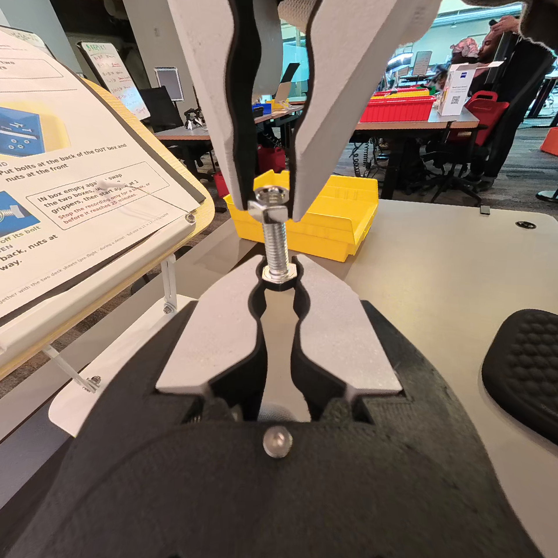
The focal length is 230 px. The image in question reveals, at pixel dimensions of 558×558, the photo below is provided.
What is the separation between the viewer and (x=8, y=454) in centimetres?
25.9

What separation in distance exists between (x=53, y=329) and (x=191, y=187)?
0.712 feet

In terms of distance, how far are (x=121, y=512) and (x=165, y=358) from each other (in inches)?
1.39

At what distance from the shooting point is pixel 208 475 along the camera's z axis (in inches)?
1.74

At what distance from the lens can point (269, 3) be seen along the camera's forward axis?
0.09 meters

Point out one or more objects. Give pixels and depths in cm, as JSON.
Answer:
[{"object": "silver bolt", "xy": [274, 244], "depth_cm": 10.0}, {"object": "instruction board", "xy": [75, 196], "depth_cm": 22.5}, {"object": "hex nut", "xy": [267, 210], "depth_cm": 8.6}, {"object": "grey table", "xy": [438, 271], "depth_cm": 43.2}, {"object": "yellow bin", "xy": [332, 223], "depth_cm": 41.8}]

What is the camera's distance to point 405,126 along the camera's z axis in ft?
4.54

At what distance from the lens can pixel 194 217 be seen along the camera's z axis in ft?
0.91

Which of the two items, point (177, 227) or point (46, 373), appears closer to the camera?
point (177, 227)

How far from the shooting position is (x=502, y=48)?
1.64 meters

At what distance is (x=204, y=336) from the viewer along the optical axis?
3.07 inches

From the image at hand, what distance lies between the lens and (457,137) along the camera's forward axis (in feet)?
4.78

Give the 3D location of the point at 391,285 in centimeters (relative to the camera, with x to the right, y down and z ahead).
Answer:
(19.8, 1.2, 41.4)

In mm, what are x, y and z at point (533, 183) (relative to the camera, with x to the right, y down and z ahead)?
(2677, -1002, 2464)

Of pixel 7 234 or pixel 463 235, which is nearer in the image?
pixel 7 234

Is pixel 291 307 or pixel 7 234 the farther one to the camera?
pixel 291 307

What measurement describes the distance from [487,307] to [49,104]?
61.5 cm

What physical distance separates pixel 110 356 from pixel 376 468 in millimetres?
403
